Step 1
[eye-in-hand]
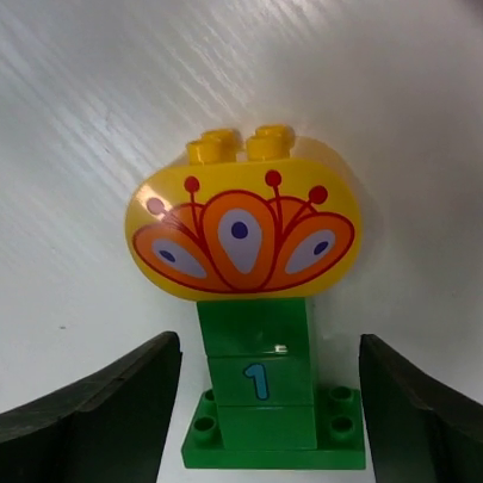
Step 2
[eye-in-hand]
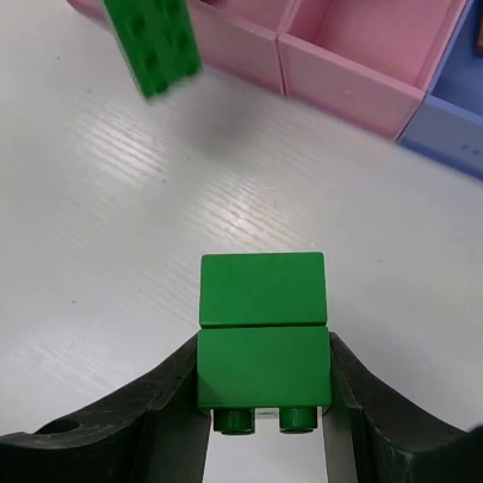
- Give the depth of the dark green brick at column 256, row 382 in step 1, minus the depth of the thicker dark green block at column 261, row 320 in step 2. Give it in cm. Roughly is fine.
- 3 cm.
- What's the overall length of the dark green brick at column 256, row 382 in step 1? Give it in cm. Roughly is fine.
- 3 cm.
